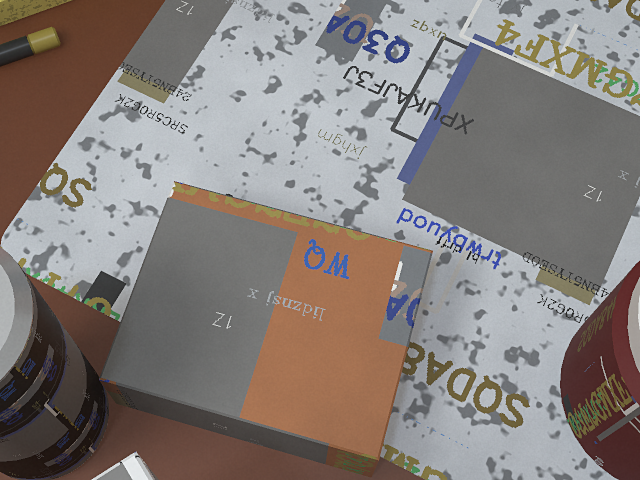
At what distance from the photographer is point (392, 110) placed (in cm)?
46.0

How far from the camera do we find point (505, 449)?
40.2 cm

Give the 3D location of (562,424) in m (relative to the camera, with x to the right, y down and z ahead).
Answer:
(0.099, 0.075, 0.407)

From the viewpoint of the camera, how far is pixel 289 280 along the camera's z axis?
384mm

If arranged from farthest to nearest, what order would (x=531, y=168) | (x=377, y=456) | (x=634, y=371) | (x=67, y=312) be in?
(x=531, y=168) > (x=67, y=312) > (x=377, y=456) > (x=634, y=371)

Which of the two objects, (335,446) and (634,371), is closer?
(634,371)

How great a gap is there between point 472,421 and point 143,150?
0.613 ft

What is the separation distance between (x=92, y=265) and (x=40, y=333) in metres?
0.137

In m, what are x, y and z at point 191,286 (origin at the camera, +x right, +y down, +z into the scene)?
(-0.049, 0.018, 0.382)

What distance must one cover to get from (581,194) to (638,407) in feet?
0.452

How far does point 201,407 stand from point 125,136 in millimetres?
146

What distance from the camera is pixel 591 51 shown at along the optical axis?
47.5 cm

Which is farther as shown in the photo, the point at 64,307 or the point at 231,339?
the point at 64,307

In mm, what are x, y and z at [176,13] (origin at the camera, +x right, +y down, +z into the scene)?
(-69, -108, 478)

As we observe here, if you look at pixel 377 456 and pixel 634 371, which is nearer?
pixel 634 371

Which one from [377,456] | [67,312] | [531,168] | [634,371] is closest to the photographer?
[634,371]

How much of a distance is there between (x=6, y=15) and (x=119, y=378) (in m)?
0.198

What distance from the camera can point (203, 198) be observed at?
1.301ft

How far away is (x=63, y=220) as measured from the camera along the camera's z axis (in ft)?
1.429

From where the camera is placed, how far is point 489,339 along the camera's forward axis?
0.419m

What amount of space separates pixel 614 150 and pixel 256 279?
18.2 cm

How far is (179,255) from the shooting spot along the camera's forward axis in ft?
1.270

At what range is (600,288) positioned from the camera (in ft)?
1.408
